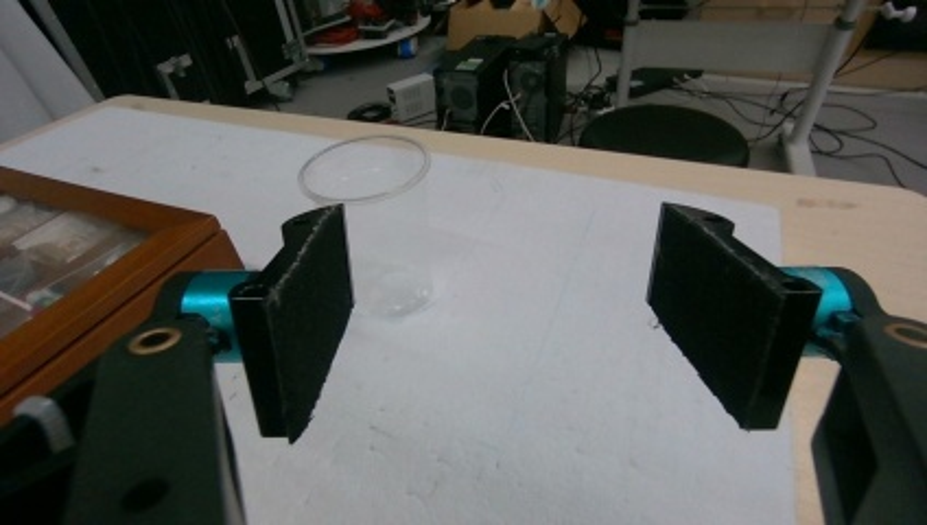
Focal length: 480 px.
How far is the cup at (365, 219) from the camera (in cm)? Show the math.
Physical span ≈ 10.7 cm
Edge pixels: (364, 136), (367, 313)
Span in pixels = √((367 − 364)² + (313 − 136)²) = 177 px
Distance from the camera = focal length × physical span / span in pixels = 480 × 10.7 / 177 = 29.0 cm
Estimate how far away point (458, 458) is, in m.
0.22
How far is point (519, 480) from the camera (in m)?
0.21
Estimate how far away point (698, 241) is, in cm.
9.1
